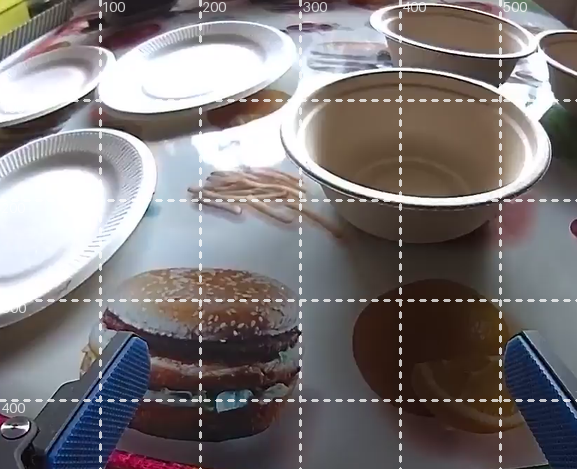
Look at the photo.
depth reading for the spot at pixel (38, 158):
28 cm
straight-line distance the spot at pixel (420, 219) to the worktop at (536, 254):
7 cm
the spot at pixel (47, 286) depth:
18 cm
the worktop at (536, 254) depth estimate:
19 cm
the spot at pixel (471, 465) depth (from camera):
12 cm
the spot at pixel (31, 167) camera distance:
28 cm
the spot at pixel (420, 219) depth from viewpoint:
17 cm
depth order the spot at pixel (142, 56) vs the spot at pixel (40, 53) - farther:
The spot at pixel (40, 53)
